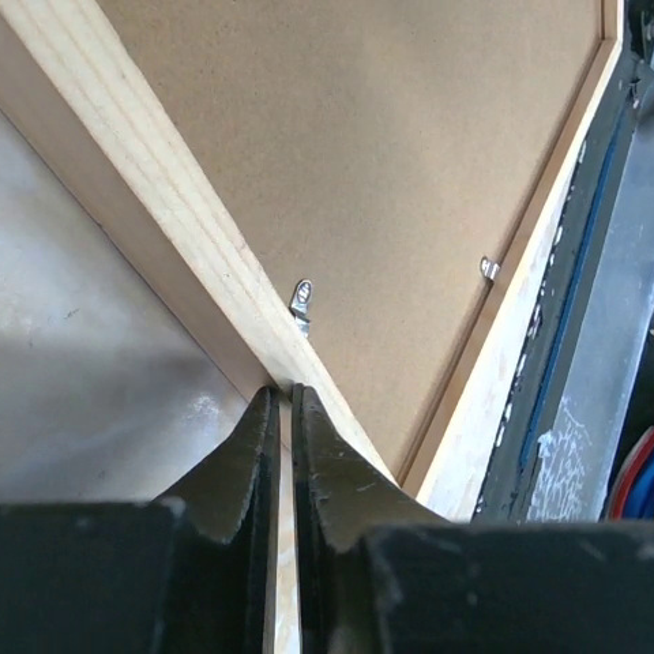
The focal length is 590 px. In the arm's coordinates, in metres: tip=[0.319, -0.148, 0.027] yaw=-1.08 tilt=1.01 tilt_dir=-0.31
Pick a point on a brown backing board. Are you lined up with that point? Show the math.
Brown backing board: at (367, 115)
Spot straight below the gripper: (236, 387)
Offset right in the picture ≈ 0.051 m
Offset up in the picture ≈ 0.075 m
Picture right, in the arm's axes = (cos(yaw), sin(yaw)) = (cos(-1.08), sin(-1.08)) = (0.471, -0.882)
Picture up, in the arm's axes = (-sin(yaw), cos(yaw)) = (0.882, 0.471)
Move = offset right * picture right + offset up * picture up = 0.051 * (0.471, -0.882) + 0.075 * (0.882, 0.471) = (0.090, -0.010) m
Target = tip + move = (0.319, -0.148) + (0.090, -0.010) = (0.409, -0.158) m
Length of the move = sqrt(0.090^2 + (-0.010)^2) = 0.091 m
Lined up (within 0.02 m)? 0.091 >= 0.02, so no
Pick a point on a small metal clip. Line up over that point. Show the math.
Small metal clip: at (303, 296)
Spot straight below the gripper: (236, 387)
Offset right in the picture ≈ 0.020 m
Offset up in the picture ≈ 0.023 m
Picture right, in the arm's axes = (cos(yaw), sin(yaw)) = (cos(-1.08), sin(-1.08)) = (0.471, -0.882)
Picture up, in the arm's axes = (-sin(yaw), cos(yaw)) = (0.882, 0.471)
Move = offset right * picture right + offset up * picture up = 0.020 * (0.471, -0.882) + 0.023 * (0.882, 0.471) = (0.030, -0.007) m
Target = tip + move = (0.319, -0.148) + (0.030, -0.007) = (0.349, -0.155) m
Length of the move = sqrt(0.030^2 + (-0.007)^2) = 0.031 m
Lined up already (within 0.02 m)? 0.031 >= 0.02, so no
